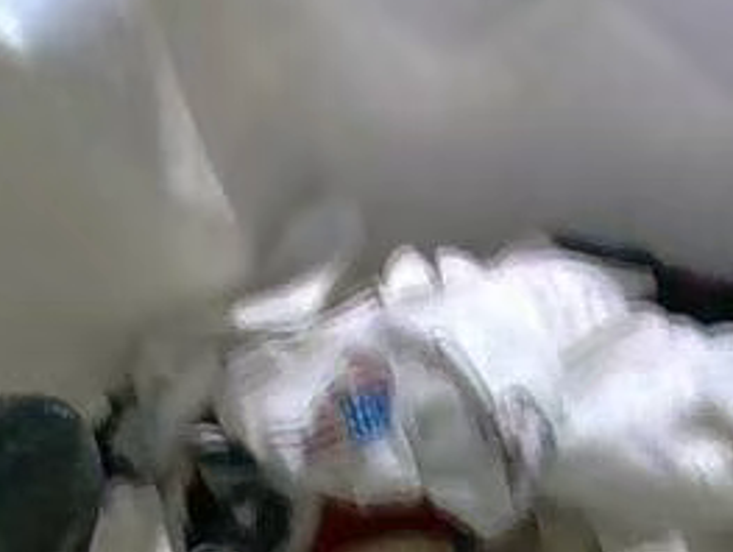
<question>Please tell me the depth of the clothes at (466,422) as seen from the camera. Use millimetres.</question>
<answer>377mm</answer>
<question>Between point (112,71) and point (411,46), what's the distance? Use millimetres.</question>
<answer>151mm</answer>
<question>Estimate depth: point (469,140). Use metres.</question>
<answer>0.476m</answer>
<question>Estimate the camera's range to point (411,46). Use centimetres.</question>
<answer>44.8cm</answer>
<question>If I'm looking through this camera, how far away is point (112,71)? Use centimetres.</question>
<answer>33.1cm</answer>
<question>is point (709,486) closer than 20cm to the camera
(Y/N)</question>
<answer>N</answer>
